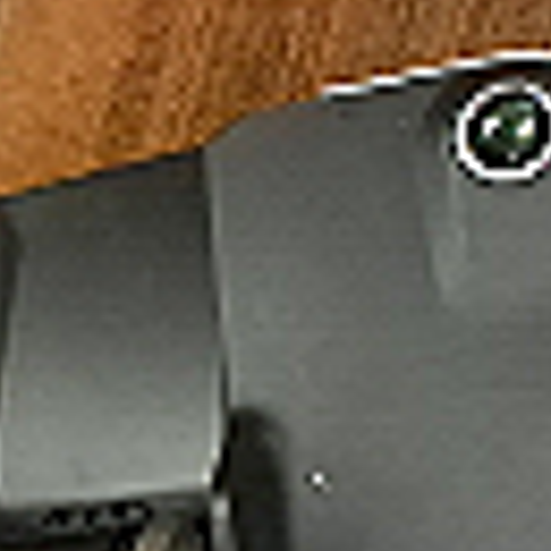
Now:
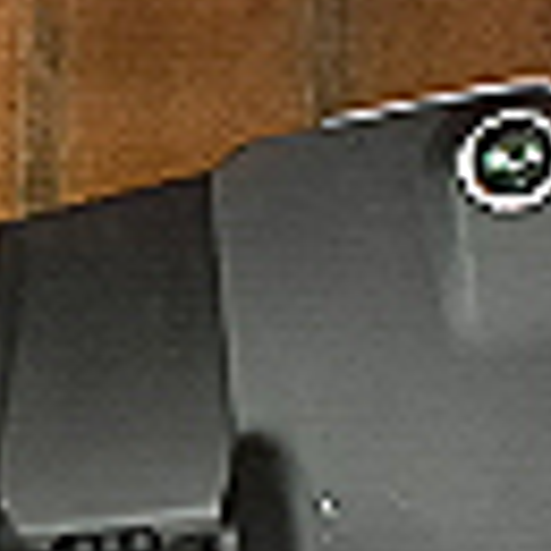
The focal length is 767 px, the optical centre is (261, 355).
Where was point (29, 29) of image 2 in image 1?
out of view
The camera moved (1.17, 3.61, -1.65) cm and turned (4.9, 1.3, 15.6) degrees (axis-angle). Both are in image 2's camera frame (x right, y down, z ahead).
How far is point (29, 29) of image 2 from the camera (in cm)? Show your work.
Same point in image 1: out of view, so can't triangulate
Depth by eye ~ 81.8 cm
